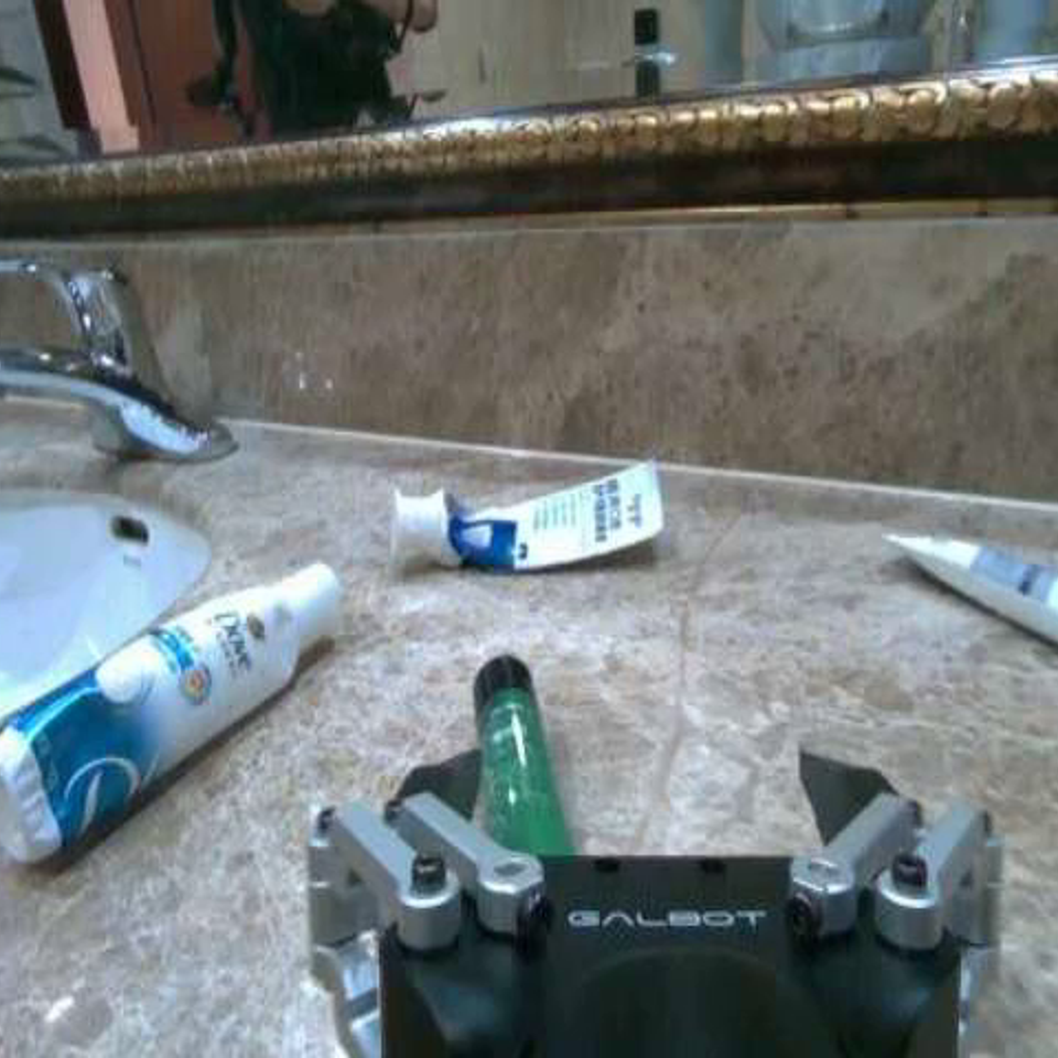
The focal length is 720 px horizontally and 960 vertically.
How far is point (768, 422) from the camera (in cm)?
47.4
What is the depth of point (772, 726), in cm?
28.3
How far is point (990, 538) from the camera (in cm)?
39.9
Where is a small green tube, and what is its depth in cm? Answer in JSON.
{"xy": [516, 754], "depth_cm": 24.2}
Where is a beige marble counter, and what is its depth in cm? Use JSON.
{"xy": [931, 726], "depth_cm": 27.8}
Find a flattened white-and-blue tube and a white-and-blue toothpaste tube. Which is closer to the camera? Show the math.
Flattened white-and-blue tube: pixel (536, 525), depth ≈ 41.3 cm
White-and-blue toothpaste tube: pixel (155, 691), depth ≈ 26.5 cm
Compare the depths: 26.5 < 41.3
Answer: white-and-blue toothpaste tube
